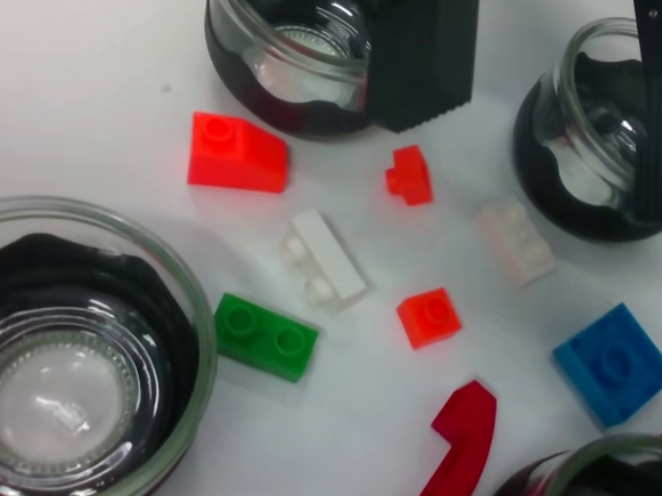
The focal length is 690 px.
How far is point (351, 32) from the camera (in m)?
0.26
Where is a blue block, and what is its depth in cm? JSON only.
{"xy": [611, 359], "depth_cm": 23.8}
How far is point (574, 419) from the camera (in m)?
0.23
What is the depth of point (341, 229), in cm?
23.9
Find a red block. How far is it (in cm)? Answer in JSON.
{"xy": [234, 154], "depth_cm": 22.0}
